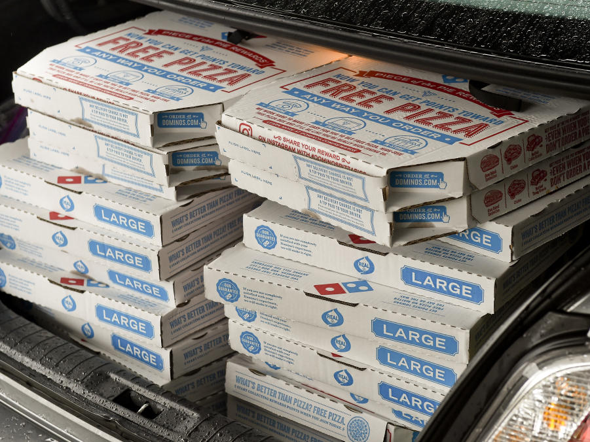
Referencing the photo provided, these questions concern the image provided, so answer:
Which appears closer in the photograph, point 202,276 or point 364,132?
point 364,132

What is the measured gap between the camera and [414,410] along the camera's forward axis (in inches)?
56.0

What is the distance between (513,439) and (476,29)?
22.0 inches

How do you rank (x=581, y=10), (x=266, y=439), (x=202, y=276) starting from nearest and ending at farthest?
1. (x=581, y=10)
2. (x=266, y=439)
3. (x=202, y=276)

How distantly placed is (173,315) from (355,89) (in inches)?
22.6

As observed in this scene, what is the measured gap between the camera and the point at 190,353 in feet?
5.49

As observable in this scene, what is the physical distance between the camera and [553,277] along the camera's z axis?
974 mm

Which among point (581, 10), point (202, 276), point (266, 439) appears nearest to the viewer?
point (581, 10)

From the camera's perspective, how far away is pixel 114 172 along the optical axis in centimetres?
165

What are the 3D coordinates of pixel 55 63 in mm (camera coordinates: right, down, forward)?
(-497, -327, 1696)

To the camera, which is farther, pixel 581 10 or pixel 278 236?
pixel 278 236

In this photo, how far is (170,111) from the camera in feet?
4.84

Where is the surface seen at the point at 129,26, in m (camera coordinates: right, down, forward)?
(-0.38, -0.44, 1.87)

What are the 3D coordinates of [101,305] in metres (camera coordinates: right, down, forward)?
(-0.40, 0.18, 1.71)

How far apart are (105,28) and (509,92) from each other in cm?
102

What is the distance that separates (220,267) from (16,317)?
19.3 inches

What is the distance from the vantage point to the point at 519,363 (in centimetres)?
93

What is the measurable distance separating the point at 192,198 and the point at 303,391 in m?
0.43

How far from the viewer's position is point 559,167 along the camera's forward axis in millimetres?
1362

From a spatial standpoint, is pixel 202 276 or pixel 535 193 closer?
pixel 535 193

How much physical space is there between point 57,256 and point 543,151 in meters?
1.06

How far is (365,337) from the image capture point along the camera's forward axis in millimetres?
1409

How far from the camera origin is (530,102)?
137 cm
